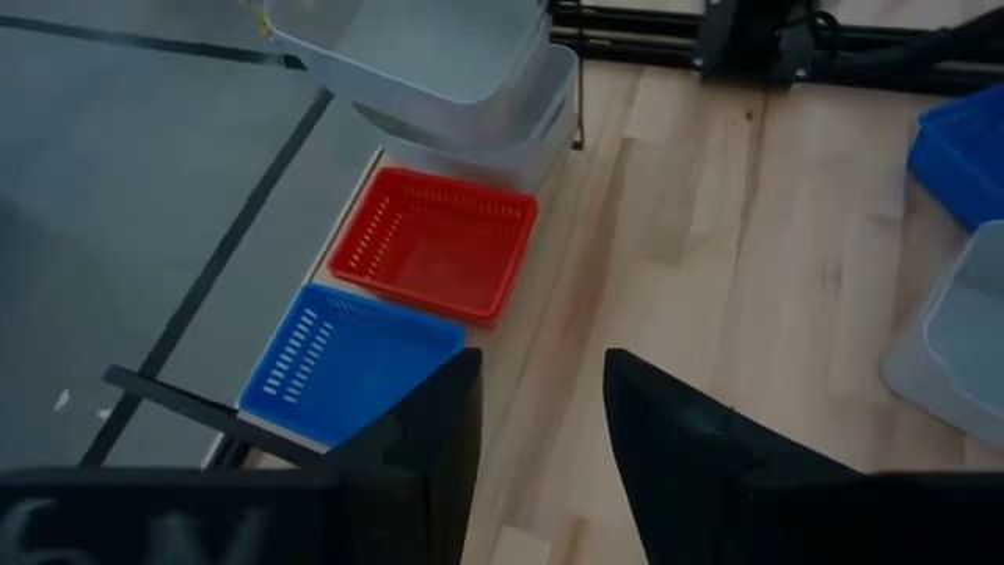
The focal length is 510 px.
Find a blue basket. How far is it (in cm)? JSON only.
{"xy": [356, 347], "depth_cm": 45.2}
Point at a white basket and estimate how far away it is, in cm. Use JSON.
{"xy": [967, 328], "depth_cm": 42.3}
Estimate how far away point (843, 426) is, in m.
0.406
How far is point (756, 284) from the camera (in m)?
0.470
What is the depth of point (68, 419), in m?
1.419
